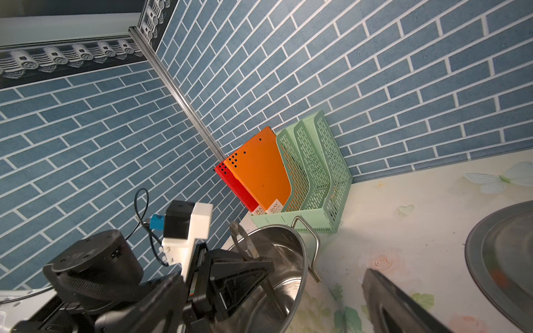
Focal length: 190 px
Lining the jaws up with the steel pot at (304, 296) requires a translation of 49 millimetres right and 181 millimetres down.
